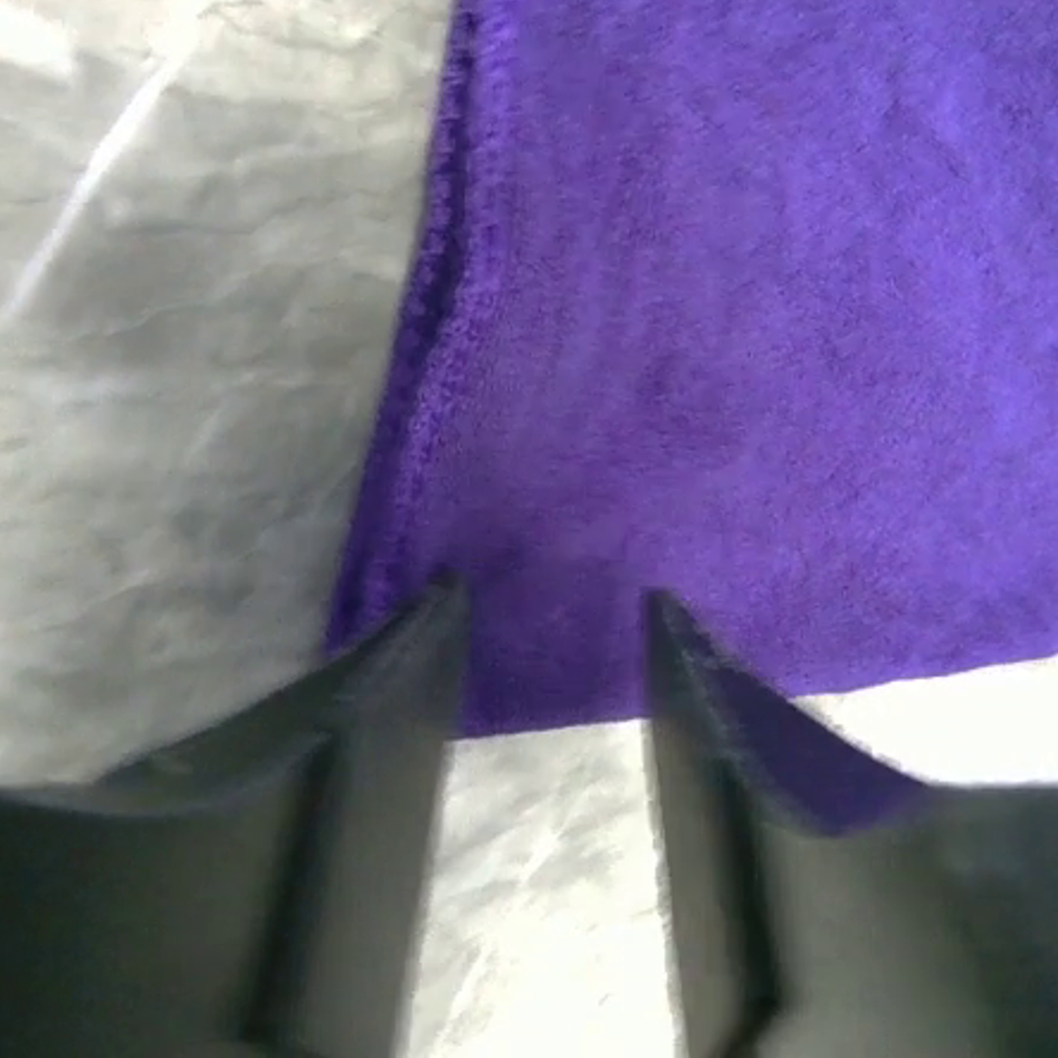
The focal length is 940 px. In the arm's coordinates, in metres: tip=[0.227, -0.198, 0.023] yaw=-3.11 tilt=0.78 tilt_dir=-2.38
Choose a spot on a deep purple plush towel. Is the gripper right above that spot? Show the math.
Deep purple plush towel: pixel (863, 258)
Going straight down, the gripper lands at: (512, 578)
Offset right in the image ≈ 0.077 m
Offset up in the image ≈ 0.047 m
Image right, in the arm's axes = (cos(yaw), sin(yaw)) = (cos(-3.11), sin(-3.11)) = (-1.000, -0.032)
Image up, in the arm's axes = (-sin(yaw), cos(yaw)) = (0.032, -1.000)
Move = offset right · image right + offset up · image up = 0.077 · (-1.000, -0.032) + 0.047 · (0.032, -1.000) = (-0.075, -0.049) m
Target = tip + move = (0.227, -0.198) + (-0.075, -0.049) = (0.152, -0.247) m
Length of the move = √((-0.075)² + (-0.049)²) = 0.090 m
Lined up (within 0.02 m)? 0.090 ≥ 0.02, so no
